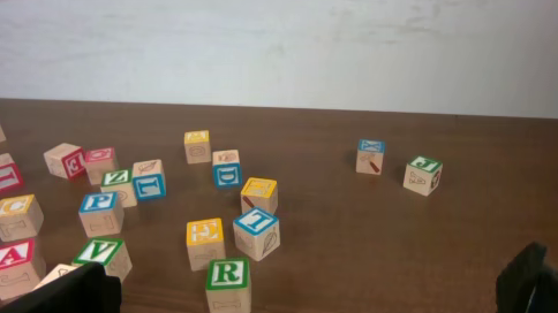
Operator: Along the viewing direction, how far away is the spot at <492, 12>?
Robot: Approx. 0.510 meters.
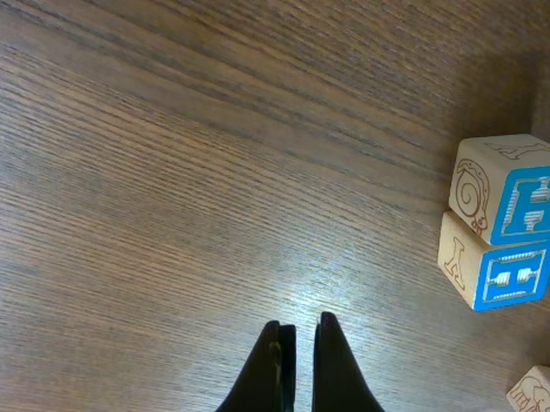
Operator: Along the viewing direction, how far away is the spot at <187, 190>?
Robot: Approx. 0.144 meters.
